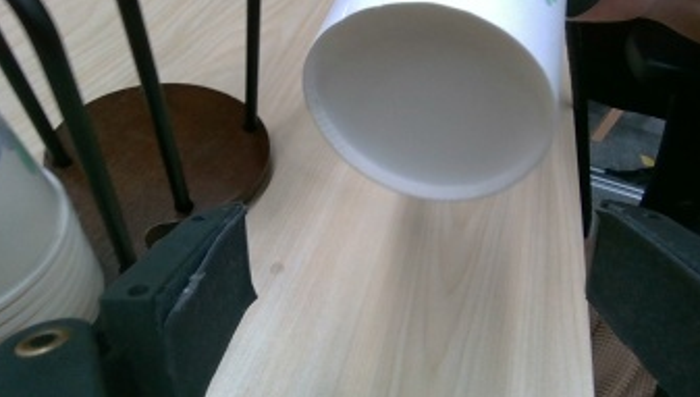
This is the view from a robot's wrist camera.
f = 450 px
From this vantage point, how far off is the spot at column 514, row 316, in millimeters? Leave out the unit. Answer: 208
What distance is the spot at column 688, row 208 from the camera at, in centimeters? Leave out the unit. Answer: 38.5
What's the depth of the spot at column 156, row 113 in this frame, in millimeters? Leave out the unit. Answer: 170
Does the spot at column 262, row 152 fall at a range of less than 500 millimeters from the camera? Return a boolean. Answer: True
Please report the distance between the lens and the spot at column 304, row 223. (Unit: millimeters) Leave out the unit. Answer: 230
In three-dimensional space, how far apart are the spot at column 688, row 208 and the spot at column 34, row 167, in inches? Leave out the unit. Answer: 18.4
